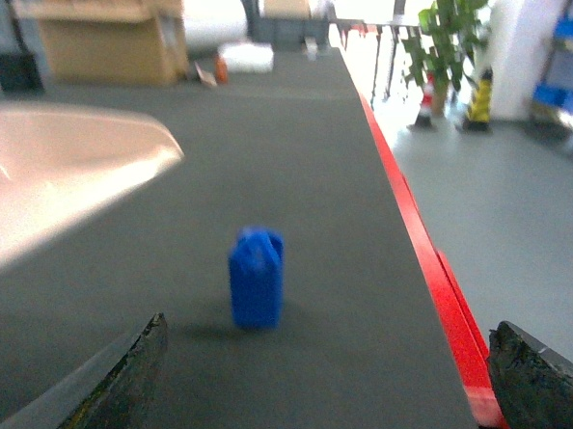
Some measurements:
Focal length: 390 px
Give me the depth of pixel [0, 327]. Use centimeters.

37.8 centimeters.

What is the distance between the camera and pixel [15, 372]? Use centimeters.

33.2 centimeters.

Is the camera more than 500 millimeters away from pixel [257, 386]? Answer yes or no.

No.

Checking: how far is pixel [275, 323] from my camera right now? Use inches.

14.8 inches.

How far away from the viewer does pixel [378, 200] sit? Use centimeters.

65.1 centimeters.

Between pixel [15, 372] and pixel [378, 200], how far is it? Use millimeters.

528 millimeters.

